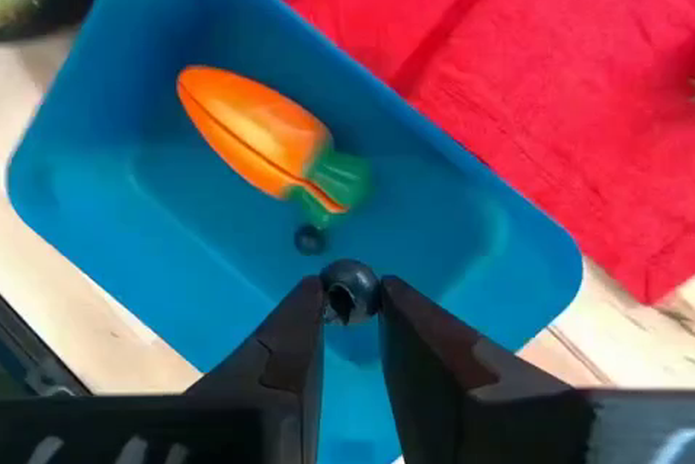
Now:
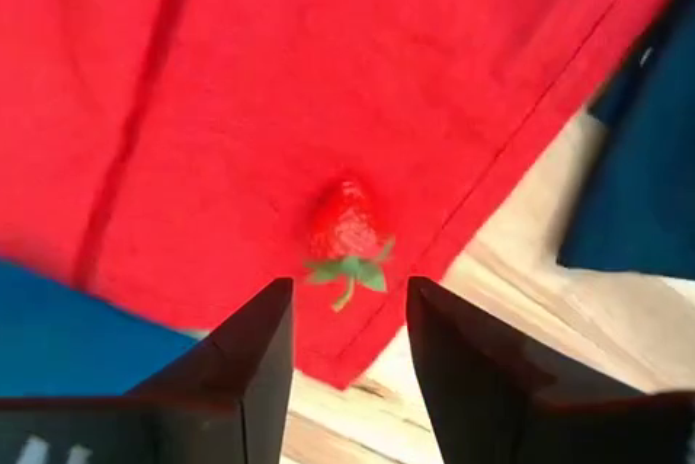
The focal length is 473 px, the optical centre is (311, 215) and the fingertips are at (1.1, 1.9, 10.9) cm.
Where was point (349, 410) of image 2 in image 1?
[645, 350]
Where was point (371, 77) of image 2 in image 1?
out of view
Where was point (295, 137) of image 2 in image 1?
out of view
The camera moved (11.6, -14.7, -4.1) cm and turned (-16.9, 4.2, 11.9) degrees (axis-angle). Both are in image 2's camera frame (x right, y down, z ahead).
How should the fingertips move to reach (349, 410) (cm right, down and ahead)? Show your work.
Same point in image 1: (645, 350)
Lens distortion: small
Without the rotation = (645, 350) rotated by (16.9, -4.2, -11.9) degrees = (595, 142)
Parallax in y = 142 − 410 = -268 px
Pixels from centre = 142 − 215 = -73 px
Depth = (focal length × move down − pixels from centre × move ahead) / parallax = (473 × (-14.7) − (-73) × (-4.1)) / (-268) = (-6953.1 − 299.3) / (-268) = -7252.4 / (-268) = 27.1 cm
Right of the camera = (x − centre x) × depth / focal length = (349 − 311) × 27.1 / 473 = 2.2 cm
Down from the camera = (y − centre y) × depth / focal length = (410 − 215) × 27.1 / 473 = 11.2 cm
Offset = (right, down, depth) − fingertips = (2.2, 11.2, 27.1) − (1.1, 1.9, 10.9) = (1.1, 9.3, 16.2) cm
Between the fingers? no
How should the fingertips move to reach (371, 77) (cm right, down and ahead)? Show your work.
Same point in image 1: out of view, so can't triangulate
Depth ≈ 17.4 cm
Right of the camera = (x − centre x) × depth / focal length = (371 − 311) × 17.4 / 473 = 2.2 cm
Down from the camera = (y − centre y) × depth / focal length = (77 − 215) × 17.4 / 473 = -5.1 cm
Offset = (right, down, depth) − fingertips = (2.2, -5.1, 17.4) − (1.1, 1.9, 10.9) = (1.1, -7.0, 6.5) cm
Between the fingers? no
